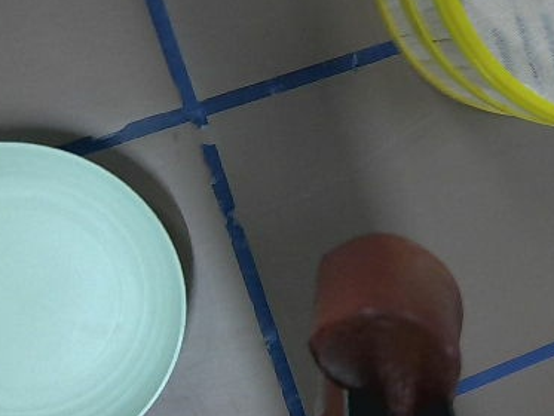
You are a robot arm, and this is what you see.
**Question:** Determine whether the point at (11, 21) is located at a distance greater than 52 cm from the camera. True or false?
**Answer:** false

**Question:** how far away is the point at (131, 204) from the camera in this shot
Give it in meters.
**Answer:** 0.423 m

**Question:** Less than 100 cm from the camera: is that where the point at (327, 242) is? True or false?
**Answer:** true

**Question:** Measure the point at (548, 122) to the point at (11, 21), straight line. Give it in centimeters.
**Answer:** 30.9 cm

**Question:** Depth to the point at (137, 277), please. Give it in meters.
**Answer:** 0.438 m

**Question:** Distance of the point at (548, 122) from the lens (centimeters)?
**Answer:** 35.3 cm

